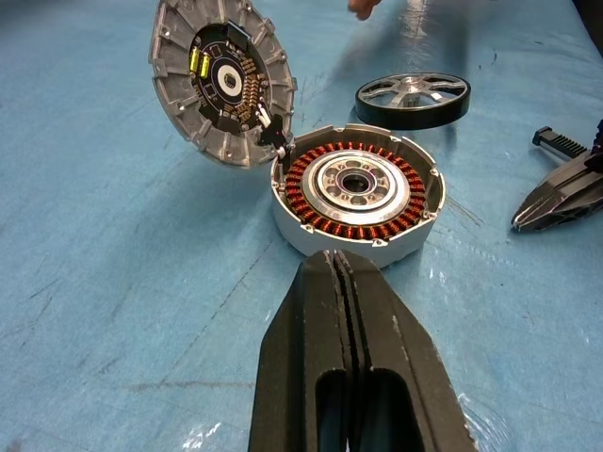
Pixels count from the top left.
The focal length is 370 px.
**Please identify which of the spot at pixel <382, 233> and the spot at pixel <545, 71> is nearest the camera.**
The spot at pixel <382, 233>.

**How do the spot at pixel <161, 63> and the spot at pixel <461, 357> compare, which is closer to the camera?**
The spot at pixel <161, 63>.

**Depth of the spot at pixel <422, 211> from the viewer?**
21.0 cm.

**What is the depth value of the spot at pixel <171, 17>?**
16.9 cm.

**What's the distance to the spot at pixel <203, 76> from the camera position?**
18.7 cm.

**Please estimate how far the spot at pixel <203, 76> lies from the spot at pixel <161, 63>.**
2.7 cm.

